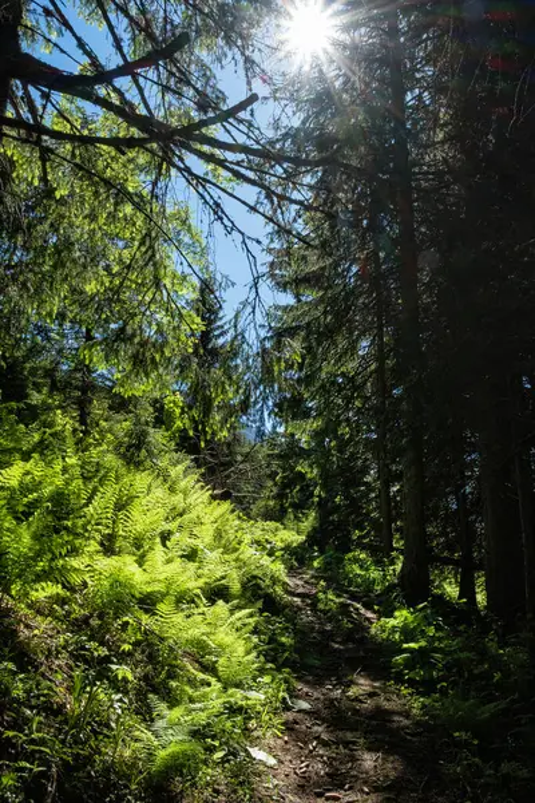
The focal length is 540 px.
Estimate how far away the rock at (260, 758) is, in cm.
371.1
